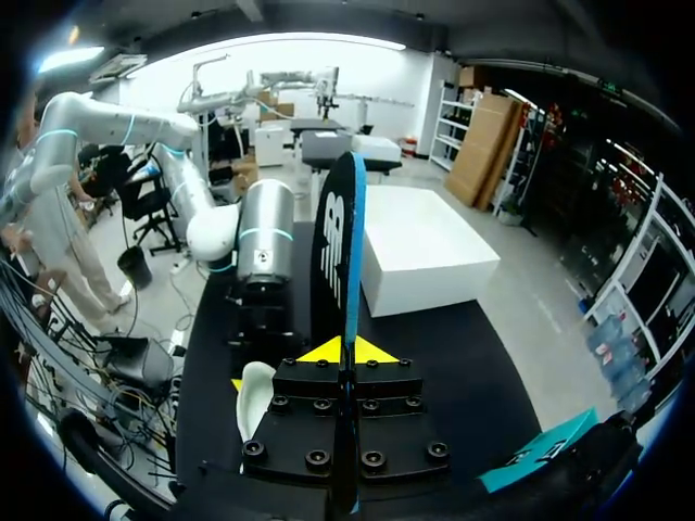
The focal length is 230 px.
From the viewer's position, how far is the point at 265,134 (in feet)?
9.983

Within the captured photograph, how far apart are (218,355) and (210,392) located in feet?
0.267

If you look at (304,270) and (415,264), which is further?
(304,270)

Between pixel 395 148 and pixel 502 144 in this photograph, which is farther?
pixel 502 144

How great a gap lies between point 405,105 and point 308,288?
14.958 feet

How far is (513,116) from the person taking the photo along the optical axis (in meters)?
2.012

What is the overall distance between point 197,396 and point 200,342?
0.123m

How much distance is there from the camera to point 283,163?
11.419 ft

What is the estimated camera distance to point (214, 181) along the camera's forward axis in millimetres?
2012

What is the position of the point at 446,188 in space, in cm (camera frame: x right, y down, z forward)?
(160.3, -108.5, 337.8)

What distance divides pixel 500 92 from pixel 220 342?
4.979 m

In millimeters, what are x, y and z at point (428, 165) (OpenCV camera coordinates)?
(1705, -1902, 4408)

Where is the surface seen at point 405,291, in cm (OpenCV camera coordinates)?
(11.5, 7.2, 44.7)

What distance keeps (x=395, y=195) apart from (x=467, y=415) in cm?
59.2

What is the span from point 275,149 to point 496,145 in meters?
3.258

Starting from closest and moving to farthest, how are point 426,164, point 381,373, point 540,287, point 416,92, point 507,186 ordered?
1. point 381,373
2. point 540,287
3. point 507,186
4. point 416,92
5. point 426,164

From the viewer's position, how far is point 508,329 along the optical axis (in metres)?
1.345

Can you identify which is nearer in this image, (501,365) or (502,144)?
(501,365)

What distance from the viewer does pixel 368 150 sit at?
1492mm

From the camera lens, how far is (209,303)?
0.465 metres

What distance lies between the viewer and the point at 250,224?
1.196 feet

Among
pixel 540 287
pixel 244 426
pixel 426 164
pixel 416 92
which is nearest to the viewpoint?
pixel 244 426

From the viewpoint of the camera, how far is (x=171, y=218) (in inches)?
59.28
